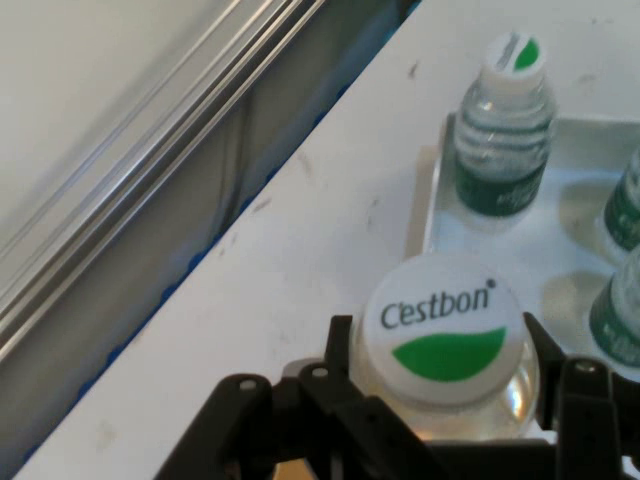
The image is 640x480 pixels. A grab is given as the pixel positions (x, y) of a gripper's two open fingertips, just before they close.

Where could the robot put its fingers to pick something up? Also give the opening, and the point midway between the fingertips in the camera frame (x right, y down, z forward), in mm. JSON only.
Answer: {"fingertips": [[456, 95], [559, 108]], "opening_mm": 55, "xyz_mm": [104, -77, 339]}

